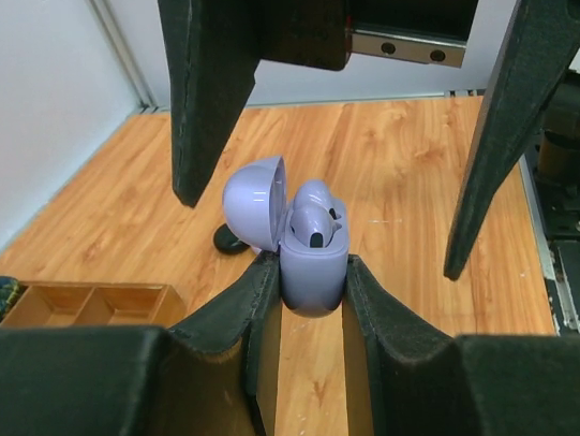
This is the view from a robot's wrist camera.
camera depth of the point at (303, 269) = 116 mm.
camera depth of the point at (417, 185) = 537 mm.
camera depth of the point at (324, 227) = 121 mm.
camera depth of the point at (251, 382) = 76 mm.
